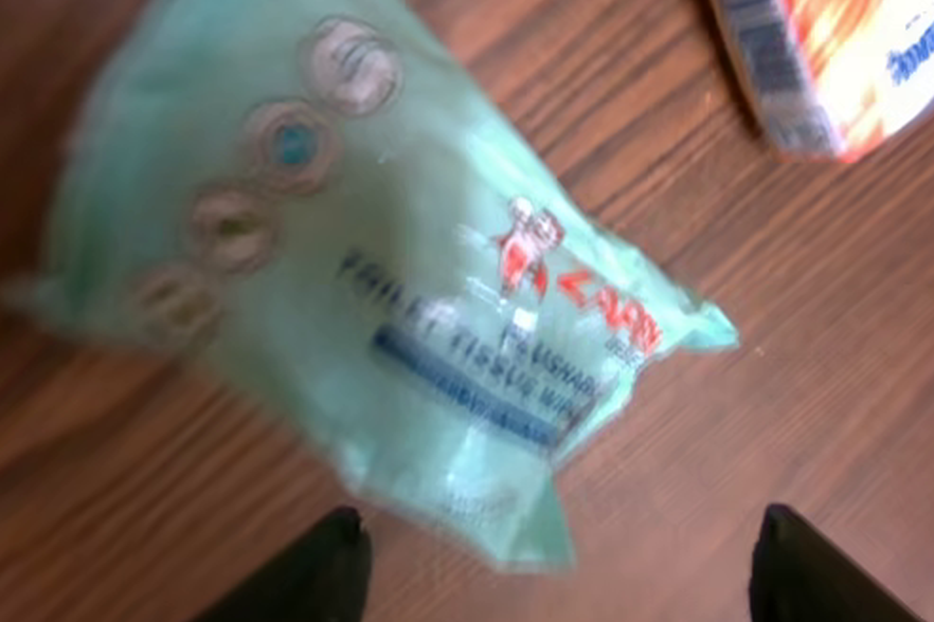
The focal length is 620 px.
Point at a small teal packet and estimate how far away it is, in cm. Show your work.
Position in the image: (323, 234)
Opposite edges: (299, 428), (482, 93)
Apparent size = √((482 - 299)² + (428 - 93)²) = 382 px
Actual size ≈ 6.3 cm
Depth = focal length × actual size / apparent size = 620 × 6.3 / 382 = 10.2 cm
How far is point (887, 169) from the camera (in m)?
0.163
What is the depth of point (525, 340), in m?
0.106
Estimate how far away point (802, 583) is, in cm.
7.4
